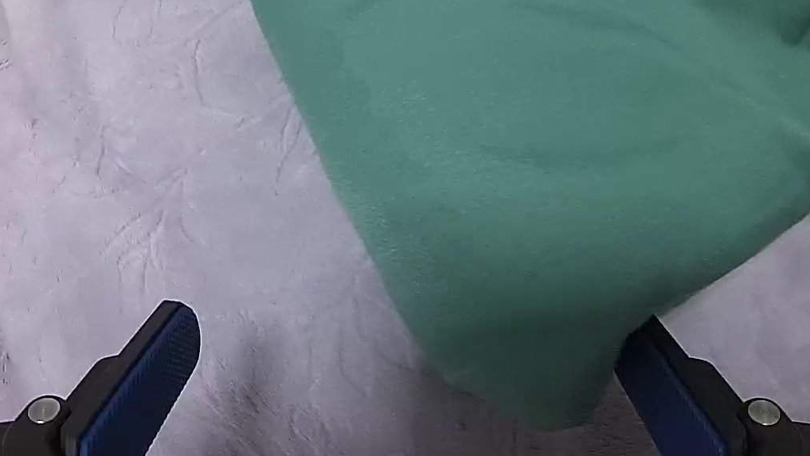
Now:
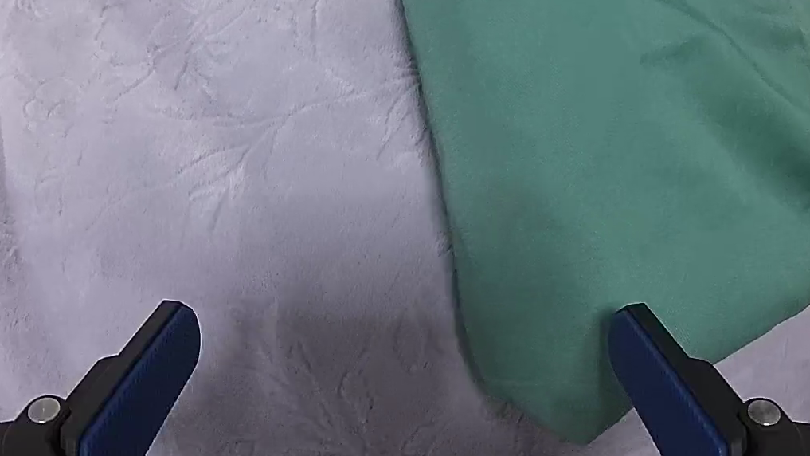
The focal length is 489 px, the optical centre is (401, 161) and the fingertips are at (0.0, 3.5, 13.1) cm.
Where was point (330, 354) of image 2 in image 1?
[275, 391]
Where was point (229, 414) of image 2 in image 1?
out of view
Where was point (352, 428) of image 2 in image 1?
out of view
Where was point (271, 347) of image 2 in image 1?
[216, 395]
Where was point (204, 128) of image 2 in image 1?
[124, 200]
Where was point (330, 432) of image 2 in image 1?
out of view
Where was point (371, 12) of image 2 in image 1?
[245, 43]
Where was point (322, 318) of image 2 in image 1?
[259, 355]
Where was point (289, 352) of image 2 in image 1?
[233, 397]
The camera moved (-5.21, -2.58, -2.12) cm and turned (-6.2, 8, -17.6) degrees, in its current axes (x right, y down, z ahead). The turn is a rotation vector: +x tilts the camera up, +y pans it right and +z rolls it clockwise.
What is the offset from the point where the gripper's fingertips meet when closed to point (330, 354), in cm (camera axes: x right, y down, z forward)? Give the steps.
Same point in image 1: (275, 391)
Lens distortion: too large to triangulate
Estimated depth ~ 14.9 cm
Right of the camera ~ -2.3 cm
Down from the camera ~ 6.2 cm
Offset = (right, down, depth) - fingertips = (-2.3, 6.2, 14.9) - (0.0, 3.5, 13.1) = (-2.3, 2.7, 1.8) cm
Is that point where the fingertips would close? no
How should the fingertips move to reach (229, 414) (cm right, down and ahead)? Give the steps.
Same point in image 1: out of view, so can't triangulate
Estimated depth ~ 14.1 cm
Right of the camera ~ -5.8 cm
Down from the camera ~ 8.5 cm
Offset = (right, down, depth) - fingertips = (-5.8, 8.5, 14.1) - (0.0, 3.5, 13.1) = (-5.8, 5.0, 1.0) cm
Is that point where the fingertips would close? no
